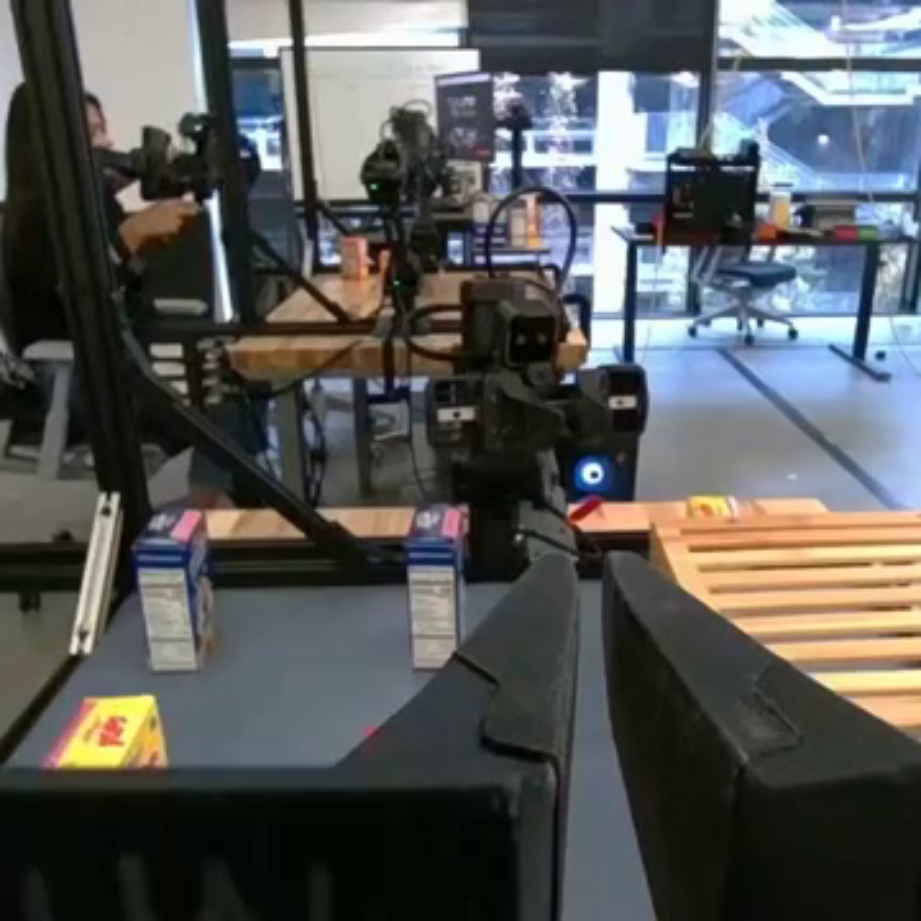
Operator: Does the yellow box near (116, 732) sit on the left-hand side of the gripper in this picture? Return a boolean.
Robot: true
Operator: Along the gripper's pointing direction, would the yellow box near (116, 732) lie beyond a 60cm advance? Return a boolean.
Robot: false
